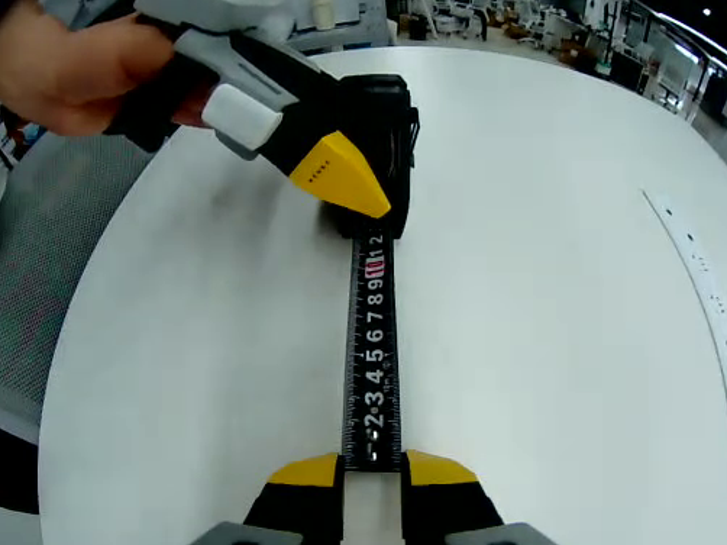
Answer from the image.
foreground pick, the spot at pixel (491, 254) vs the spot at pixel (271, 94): spot at pixel (271, 94)
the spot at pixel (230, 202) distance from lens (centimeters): 23
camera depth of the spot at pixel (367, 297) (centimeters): 15
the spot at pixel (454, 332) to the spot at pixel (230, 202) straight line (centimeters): 20
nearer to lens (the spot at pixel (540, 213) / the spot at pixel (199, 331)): spot at pixel (199, 331)
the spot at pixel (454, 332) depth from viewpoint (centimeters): 15
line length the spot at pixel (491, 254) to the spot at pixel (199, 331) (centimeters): 18
